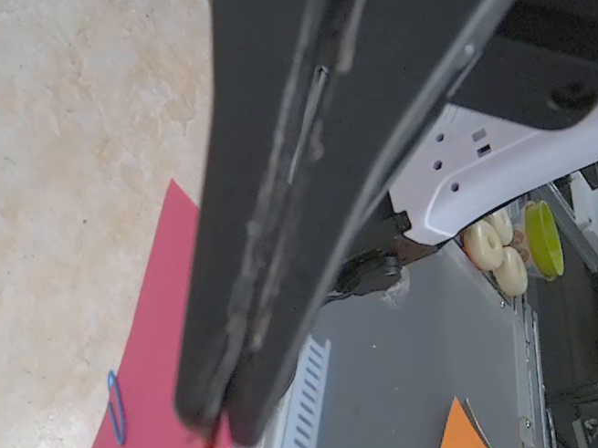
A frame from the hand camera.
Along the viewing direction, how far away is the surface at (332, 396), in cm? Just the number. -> 56.1
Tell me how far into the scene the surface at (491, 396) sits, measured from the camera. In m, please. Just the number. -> 0.821
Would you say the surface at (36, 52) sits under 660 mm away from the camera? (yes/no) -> Yes
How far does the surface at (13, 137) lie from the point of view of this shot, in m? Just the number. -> 0.389
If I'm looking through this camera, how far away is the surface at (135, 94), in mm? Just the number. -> 500
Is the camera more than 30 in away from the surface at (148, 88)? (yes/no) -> No
